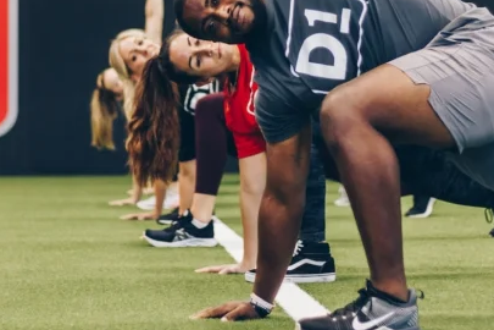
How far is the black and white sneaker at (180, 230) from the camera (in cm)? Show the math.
Edges: (144, 231), (214, 231)
Actual size across the view ≈ 32.5 cm
Size in the image = 214 - 144 = 70 px
Focal length ≈ 1310 px
Distance from the camera = focal length · actual size / size in the image = 1310 · 32.5 / 70 = 608.2 cm
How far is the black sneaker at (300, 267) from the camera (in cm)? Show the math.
Edges: (246, 272), (335, 271)
Actual size across the view ≈ 32.7 cm
Size in the image = √((335 - 246)² + (272 - 271)²) = 89 px
Distance from the camera = focal length · actual size / size in the image = 1310 · 32.7 / 89 = 481.3 cm
